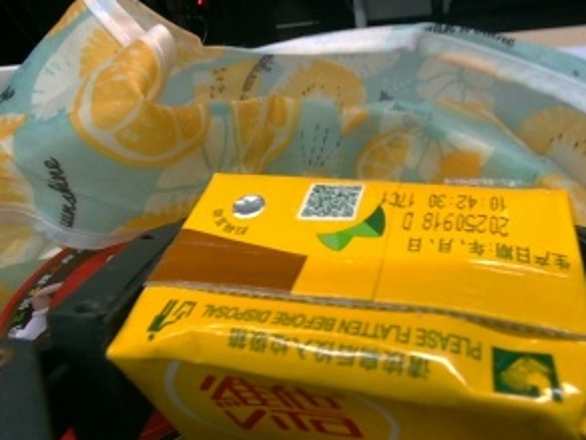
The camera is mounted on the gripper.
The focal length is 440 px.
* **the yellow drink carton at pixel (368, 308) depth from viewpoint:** 5 cm
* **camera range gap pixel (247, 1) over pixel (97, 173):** 145 cm
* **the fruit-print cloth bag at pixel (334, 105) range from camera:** 15 cm
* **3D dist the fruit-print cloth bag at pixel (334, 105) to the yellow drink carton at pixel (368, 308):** 11 cm
